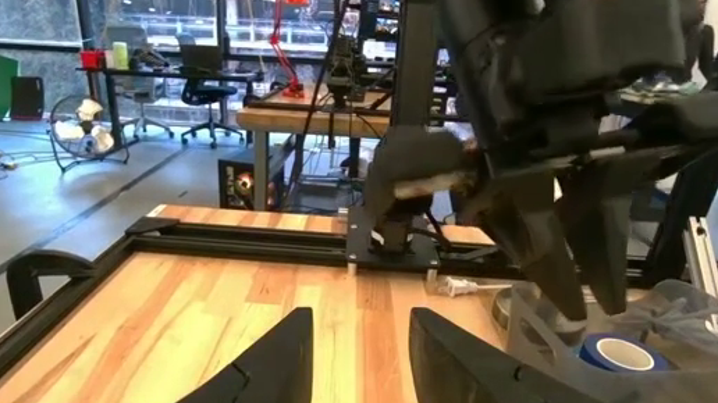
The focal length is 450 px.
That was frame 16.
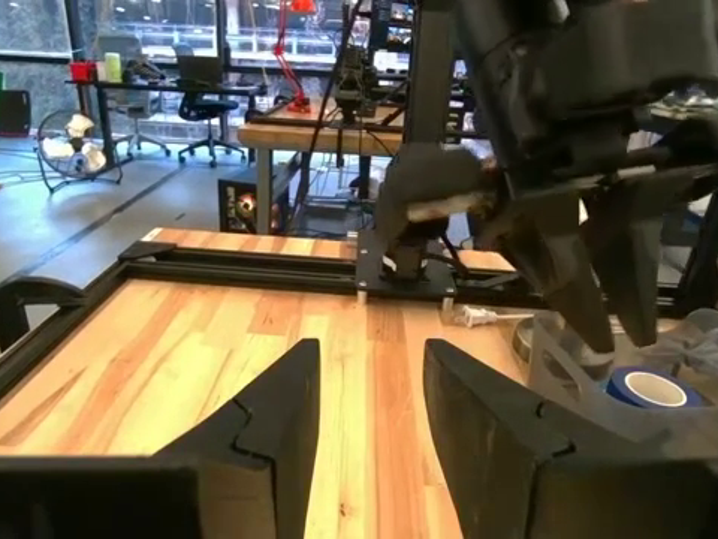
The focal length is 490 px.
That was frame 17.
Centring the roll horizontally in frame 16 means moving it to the left.
